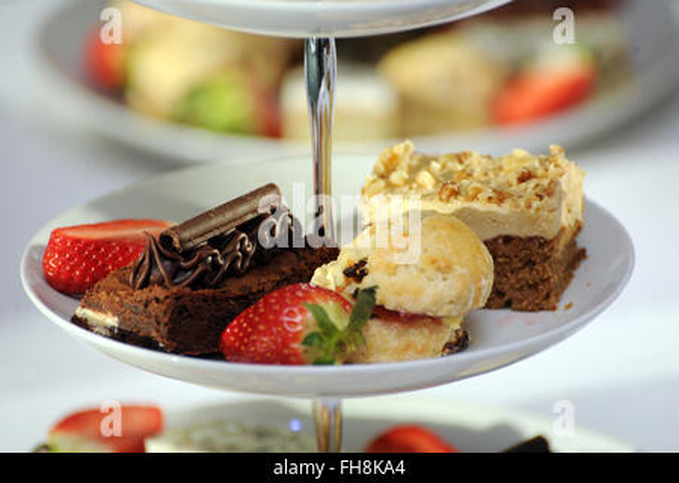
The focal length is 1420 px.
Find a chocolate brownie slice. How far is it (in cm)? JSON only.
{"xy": [190, 305], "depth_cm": 46.5}
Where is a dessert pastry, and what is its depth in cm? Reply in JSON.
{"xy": [202, 275], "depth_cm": 47.0}
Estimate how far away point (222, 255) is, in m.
0.473
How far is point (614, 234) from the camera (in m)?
0.520
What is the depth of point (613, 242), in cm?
51.6
